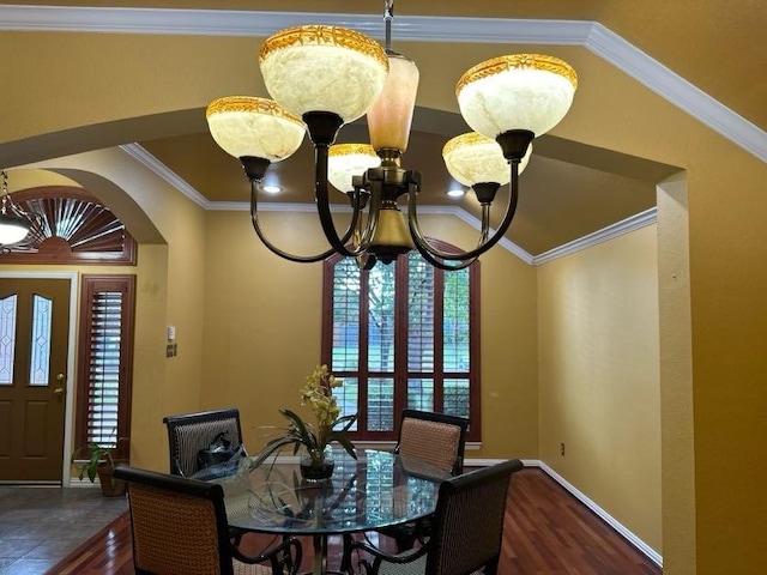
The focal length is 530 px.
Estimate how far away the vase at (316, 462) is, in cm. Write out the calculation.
Endpoints: (316, 449), (316, 482)
Actual span ≈ 15.3 cm
Span in pixels = 482 − 449 = 33 px
Distance = focal length × actual span ÷ span in pixels = 530 × 15.3 ÷ 33 = 245.7 cm
